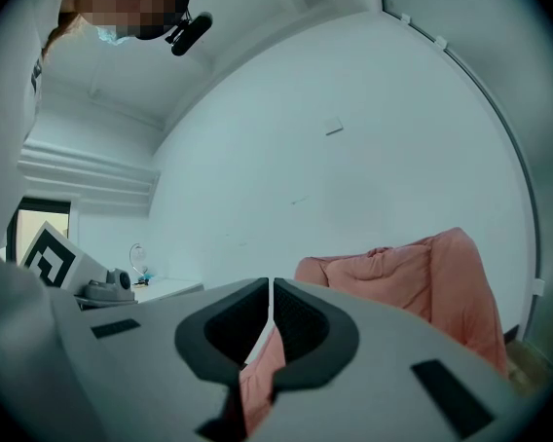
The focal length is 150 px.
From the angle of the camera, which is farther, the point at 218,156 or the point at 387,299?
the point at 218,156

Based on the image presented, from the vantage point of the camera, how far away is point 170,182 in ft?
4.245

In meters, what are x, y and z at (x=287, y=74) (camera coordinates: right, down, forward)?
(0.077, -0.944, 0.686)

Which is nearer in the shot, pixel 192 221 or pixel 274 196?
pixel 274 196

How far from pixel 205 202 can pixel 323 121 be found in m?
0.907

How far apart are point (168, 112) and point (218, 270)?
8.592 feet

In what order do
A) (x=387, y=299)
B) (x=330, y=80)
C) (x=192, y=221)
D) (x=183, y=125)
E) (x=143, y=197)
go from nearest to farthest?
(x=387, y=299), (x=330, y=80), (x=192, y=221), (x=183, y=125), (x=143, y=197)

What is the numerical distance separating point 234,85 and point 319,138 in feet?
3.208

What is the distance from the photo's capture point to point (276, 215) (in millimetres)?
728

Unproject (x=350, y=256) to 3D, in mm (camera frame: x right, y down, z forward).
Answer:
(286, 142, 538)

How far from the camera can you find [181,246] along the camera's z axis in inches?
45.41

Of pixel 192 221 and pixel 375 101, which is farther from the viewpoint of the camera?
pixel 192 221

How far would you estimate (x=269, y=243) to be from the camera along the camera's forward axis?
0.746 m

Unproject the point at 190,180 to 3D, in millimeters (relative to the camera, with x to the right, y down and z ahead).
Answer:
(-728, -331, 1099)

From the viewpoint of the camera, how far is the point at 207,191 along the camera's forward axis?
0.979 m

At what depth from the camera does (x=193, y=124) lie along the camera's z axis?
3.790 feet

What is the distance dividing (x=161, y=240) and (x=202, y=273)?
822 mm

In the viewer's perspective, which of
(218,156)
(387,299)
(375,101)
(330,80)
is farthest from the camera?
(218,156)

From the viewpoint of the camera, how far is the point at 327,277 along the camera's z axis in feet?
1.767

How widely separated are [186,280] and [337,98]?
5.382 ft

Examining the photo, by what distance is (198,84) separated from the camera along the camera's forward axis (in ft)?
4.568

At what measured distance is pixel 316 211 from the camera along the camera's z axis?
2.076ft

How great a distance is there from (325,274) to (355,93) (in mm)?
849
